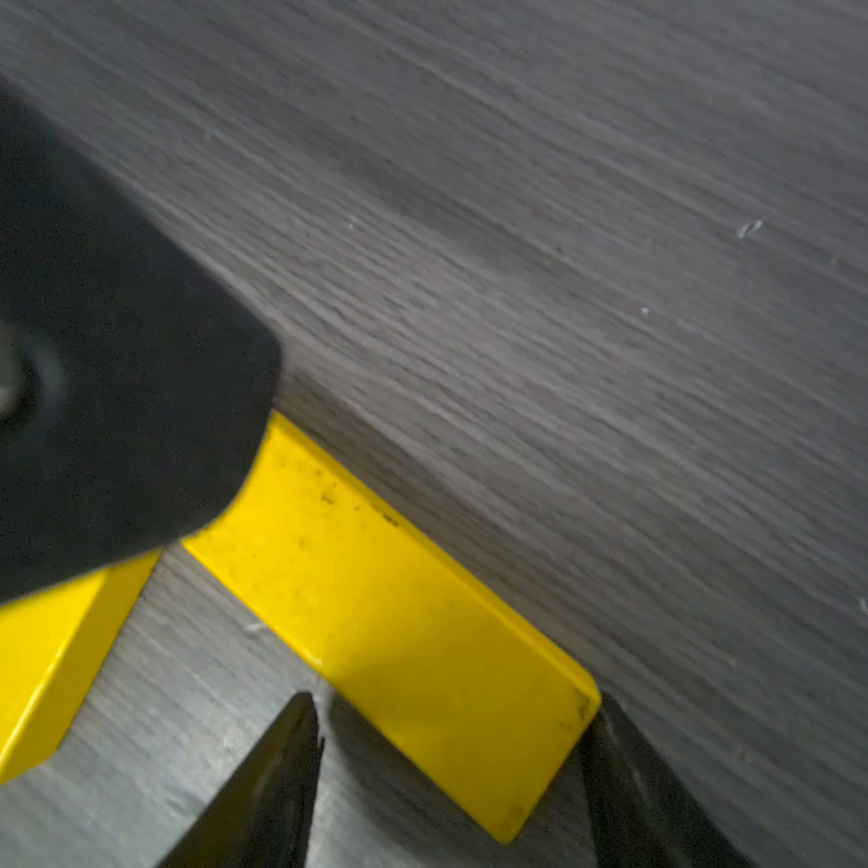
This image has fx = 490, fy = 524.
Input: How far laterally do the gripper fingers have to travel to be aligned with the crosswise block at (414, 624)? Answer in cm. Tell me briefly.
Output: 1.0 centimetres to the left, more or less.
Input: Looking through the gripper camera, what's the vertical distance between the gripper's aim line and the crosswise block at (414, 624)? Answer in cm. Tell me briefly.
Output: Just 1.9 centimetres up.
